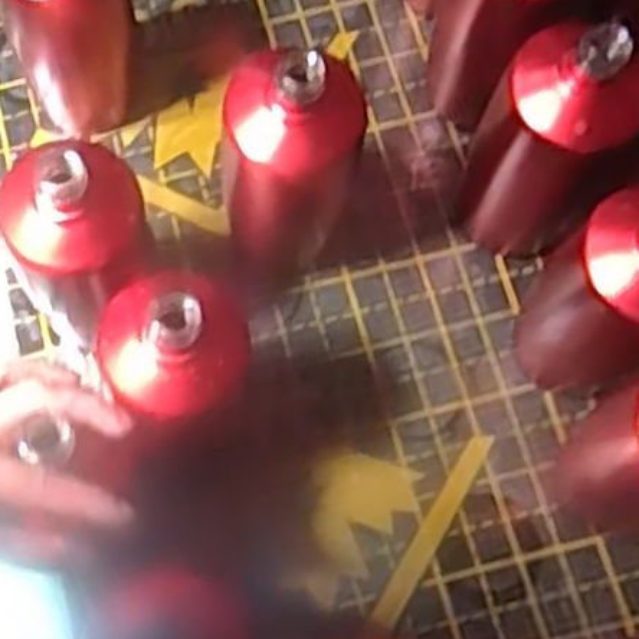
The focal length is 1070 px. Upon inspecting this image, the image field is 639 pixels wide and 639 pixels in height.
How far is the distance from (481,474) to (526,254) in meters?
0.154

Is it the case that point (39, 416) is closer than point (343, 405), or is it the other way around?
point (39, 416)

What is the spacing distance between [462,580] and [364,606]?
64 mm

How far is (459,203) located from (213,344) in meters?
0.272

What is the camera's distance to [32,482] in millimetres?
485

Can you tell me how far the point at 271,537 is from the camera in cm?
69.3

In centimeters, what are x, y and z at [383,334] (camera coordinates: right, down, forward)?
(4.2, 1.0, 73.9)

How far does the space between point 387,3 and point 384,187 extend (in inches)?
6.02

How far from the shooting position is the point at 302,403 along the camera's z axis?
72.3 centimetres

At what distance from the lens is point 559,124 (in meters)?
0.612

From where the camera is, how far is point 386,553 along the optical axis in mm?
693

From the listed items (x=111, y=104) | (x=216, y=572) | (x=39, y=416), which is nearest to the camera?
(x=39, y=416)

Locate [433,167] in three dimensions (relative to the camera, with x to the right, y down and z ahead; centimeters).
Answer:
(8.1, -10.9, 78.6)

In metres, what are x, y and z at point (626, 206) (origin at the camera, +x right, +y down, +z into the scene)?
(0.161, -0.060, 0.594)

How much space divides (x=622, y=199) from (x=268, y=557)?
0.304 meters

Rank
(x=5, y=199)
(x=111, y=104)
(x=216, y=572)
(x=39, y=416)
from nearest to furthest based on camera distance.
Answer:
1. (x=39, y=416)
2. (x=5, y=199)
3. (x=216, y=572)
4. (x=111, y=104)

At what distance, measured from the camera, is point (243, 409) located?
28.37 inches

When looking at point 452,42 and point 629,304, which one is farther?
point 452,42

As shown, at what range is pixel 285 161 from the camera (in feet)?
1.913

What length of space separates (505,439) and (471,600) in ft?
0.350

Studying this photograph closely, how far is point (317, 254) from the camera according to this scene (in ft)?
2.452

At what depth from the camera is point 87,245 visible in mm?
567
